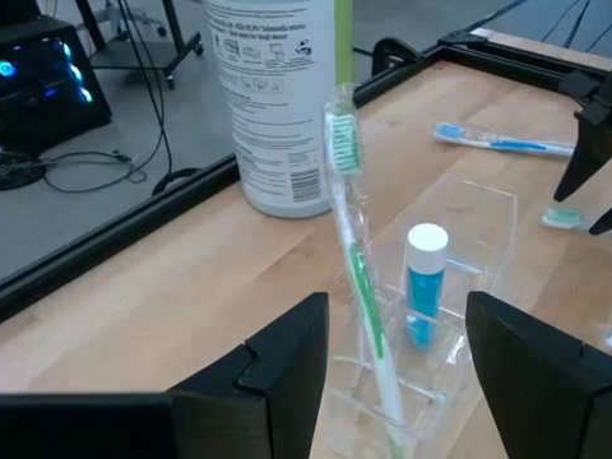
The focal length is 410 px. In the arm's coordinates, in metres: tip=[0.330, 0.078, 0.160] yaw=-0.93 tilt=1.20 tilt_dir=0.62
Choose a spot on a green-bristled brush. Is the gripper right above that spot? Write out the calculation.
Green-bristled brush: at (353, 245)
Going straight down, the gripper lands: below the image
Offset right in the image ≈ -0.010 m
Offset up in the image ≈ 0.084 m
Image right, in the arm's axes = (cos(yaw), sin(yaw)) = (cos(-0.93), sin(-0.93)) = (0.598, -0.802)
Image up, in the arm's axes = (-sin(yaw), cos(yaw)) = (0.802, 0.598)
Move = offset right × image right + offset up × image up = -0.010 × (0.598, -0.802) + 0.084 × (0.802, 0.598) = (0.061, 0.058) m
New position = tip + move = (0.330, 0.078) + (0.061, 0.058) = (0.391, 0.136) m
Length of the move = √(0.061² + 0.058²) = 0.084 m
Lined up (within 0.02 m)? 0.084 ≥ 0.02, so no
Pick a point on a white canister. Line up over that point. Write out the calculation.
White canister: at (278, 102)
Going straight down, the gripper lands: below the image
Offset right in the image ≈ -0.066 m
Offset up in the image ≈ 0.219 m
Image right, in the arm's axes = (cos(yaw), sin(yaw)) = (cos(-0.93), sin(-0.93)) = (0.598, -0.802)
Image up, in the arm's axes = (-sin(yaw), cos(yaw)) = (0.802, 0.598)
Move = offset right × image right + offset up × image up = -0.066 × (0.598, -0.802) + 0.219 × (0.802, 0.598) = (0.136, 0.184) m
New position = tip + move = (0.330, 0.078) + (0.136, 0.184) = (0.466, 0.262) m
Length of the move = √(0.136² + 0.184²) = 0.229 m
Lined up already (within 0.02 m)? 0.229 ≥ 0.02, so no
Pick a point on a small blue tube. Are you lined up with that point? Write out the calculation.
Small blue tube: at (422, 283)
Going straight down, the gripper lands: below the image
Offset right in the image ≈ 0.031 m
Offset up in the image ≈ 0.092 m
Image right, in the arm's axes = (cos(yaw), sin(yaw)) = (cos(-0.93), sin(-0.93)) = (0.598, -0.802)
Image up, in the arm's axes = (-sin(yaw), cos(yaw)) = (0.802, 0.598)
Move = offset right × image right + offset up × image up = 0.031 × (0.598, -0.802) + 0.092 × (0.802, 0.598) = (0.092, 0.030) m
New position = tip + move = (0.330, 0.078) + (0.092, 0.030) = (0.422, 0.108) m
Length of the move = √(0.092² + 0.030²) = 0.097 m
Lined up (within 0.02 m)? 0.097 ≥ 0.02, so no
